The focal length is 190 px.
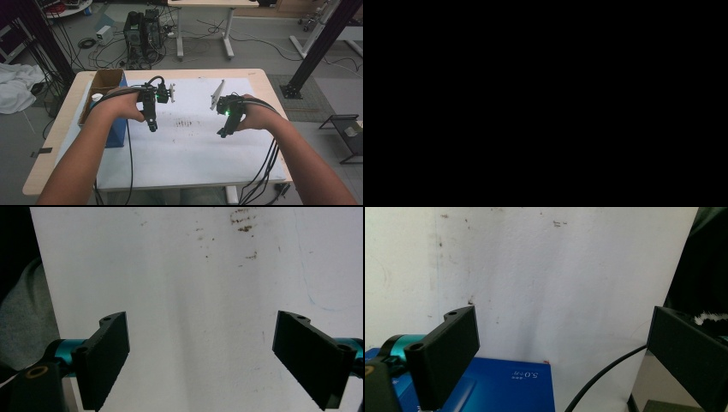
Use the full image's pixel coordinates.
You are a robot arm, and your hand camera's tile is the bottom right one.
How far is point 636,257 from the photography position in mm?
235

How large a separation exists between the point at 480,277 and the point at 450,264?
0.039 meters

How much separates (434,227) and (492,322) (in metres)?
0.133

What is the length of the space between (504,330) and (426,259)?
13.0cm

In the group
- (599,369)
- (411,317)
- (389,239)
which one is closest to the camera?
(389,239)

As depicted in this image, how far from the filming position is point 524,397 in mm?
211

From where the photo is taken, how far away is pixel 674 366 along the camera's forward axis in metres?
0.084

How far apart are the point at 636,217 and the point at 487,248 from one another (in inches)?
7.14

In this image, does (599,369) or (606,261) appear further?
(599,369)

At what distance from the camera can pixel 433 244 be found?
218mm

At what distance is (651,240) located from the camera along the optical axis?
0.228 meters

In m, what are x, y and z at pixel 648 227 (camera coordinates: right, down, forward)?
(0.124, -0.099, 0.224)

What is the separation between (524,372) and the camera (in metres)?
0.253

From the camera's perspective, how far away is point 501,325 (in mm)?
258

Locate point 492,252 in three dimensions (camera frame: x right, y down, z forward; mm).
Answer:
(-65, -69, 225)

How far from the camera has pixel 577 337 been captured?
27.0 cm

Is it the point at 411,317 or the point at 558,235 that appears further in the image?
the point at 411,317

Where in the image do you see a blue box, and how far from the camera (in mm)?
(506, 386), 223 mm
